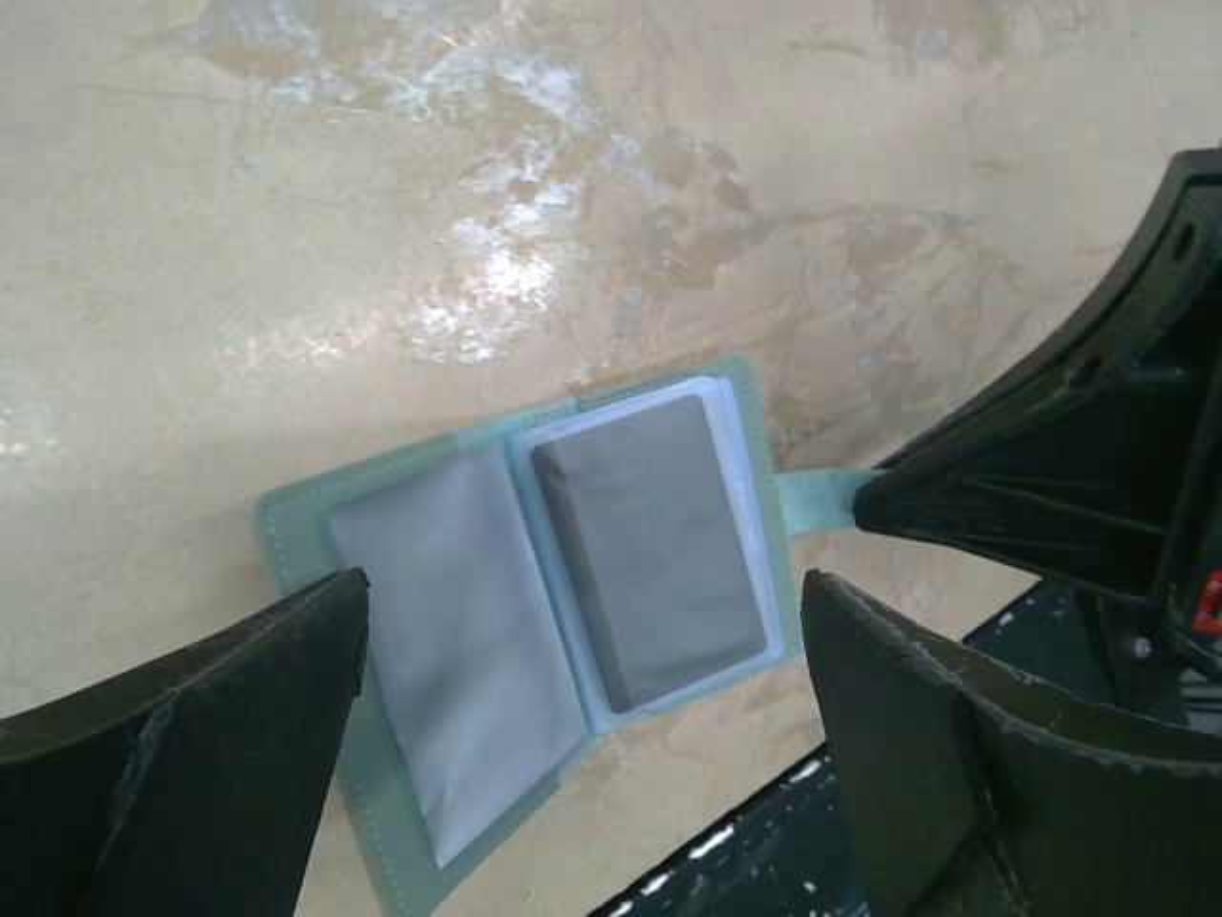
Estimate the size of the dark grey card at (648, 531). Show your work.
Physical size: about 8.6 cm
Endpoints: (613, 421), (696, 681)
Size in pixels = sqrt((696 - 613)^2 + (681 - 421)^2) = 273 px
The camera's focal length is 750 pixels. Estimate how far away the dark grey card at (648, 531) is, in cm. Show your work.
Distance from the camera = focal length * physical size / size in pixels = 750 * 8.6 / 273 = 23.6 cm
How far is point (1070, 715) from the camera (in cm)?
7.9
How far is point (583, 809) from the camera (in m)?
0.230
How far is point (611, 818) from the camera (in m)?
0.234
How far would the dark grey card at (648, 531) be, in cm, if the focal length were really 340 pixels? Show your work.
Distance from the camera = focal length * physical size / size in pixels = 340 * 8.6 / 273 = 10.7 cm
